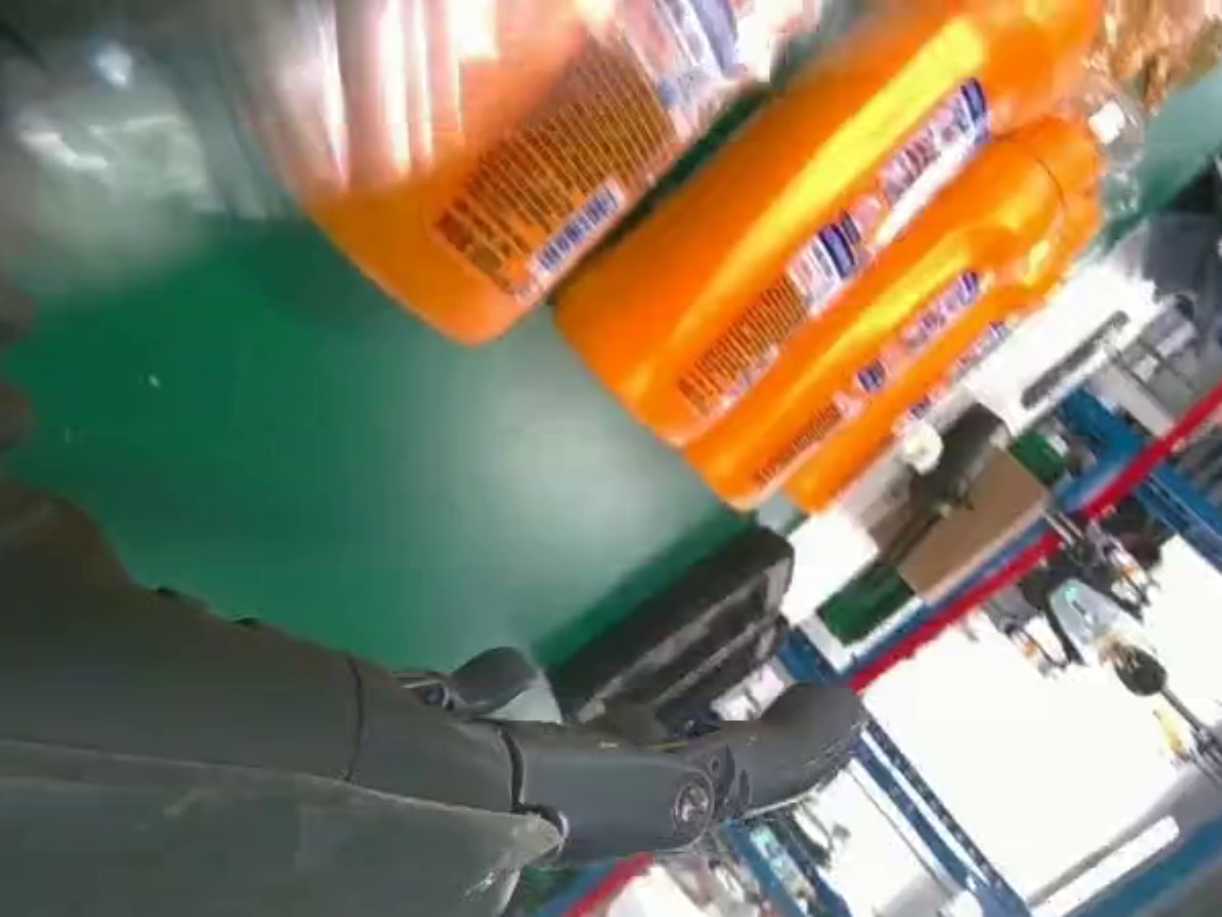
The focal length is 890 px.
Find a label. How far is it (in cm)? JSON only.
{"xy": [641, 91], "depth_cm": 20.7}
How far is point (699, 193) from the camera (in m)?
0.316
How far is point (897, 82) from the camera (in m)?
0.299
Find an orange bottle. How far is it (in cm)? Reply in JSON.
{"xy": [961, 250], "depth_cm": 42.8}
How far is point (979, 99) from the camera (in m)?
0.315
